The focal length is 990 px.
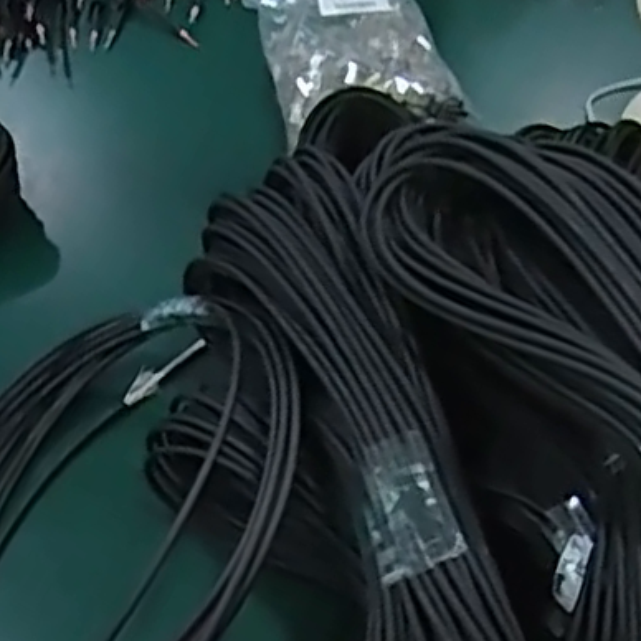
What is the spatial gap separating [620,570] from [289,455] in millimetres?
194

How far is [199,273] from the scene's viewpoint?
0.744 metres

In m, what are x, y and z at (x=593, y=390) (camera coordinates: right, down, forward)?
(0.143, 0.037, 0.518)

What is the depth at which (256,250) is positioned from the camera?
670mm

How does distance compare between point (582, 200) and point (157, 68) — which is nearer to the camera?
point (582, 200)

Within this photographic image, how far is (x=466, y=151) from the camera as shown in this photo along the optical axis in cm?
58.8

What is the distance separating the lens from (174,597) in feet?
2.244

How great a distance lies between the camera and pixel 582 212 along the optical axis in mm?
557

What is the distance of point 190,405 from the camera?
71.2 centimetres

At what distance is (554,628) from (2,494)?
0.420 m

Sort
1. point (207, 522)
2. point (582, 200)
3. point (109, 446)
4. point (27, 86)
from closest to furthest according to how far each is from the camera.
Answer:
point (582, 200)
point (207, 522)
point (109, 446)
point (27, 86)

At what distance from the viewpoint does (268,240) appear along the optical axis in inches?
26.05

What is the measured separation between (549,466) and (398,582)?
0.120 meters

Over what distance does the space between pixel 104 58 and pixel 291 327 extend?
544mm

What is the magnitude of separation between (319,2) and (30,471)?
524 mm

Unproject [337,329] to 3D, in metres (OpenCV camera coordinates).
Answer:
(0.011, 0.006, 0.616)

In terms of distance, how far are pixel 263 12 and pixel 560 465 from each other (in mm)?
629

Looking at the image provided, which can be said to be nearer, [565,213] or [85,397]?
[565,213]

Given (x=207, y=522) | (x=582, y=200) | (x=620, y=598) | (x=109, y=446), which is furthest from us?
(x=109, y=446)

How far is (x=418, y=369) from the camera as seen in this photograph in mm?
590

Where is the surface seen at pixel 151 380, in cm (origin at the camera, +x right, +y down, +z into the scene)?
(-13.7, 4.9, 79.3)

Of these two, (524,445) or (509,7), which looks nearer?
(524,445)

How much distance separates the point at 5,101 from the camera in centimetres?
102.5
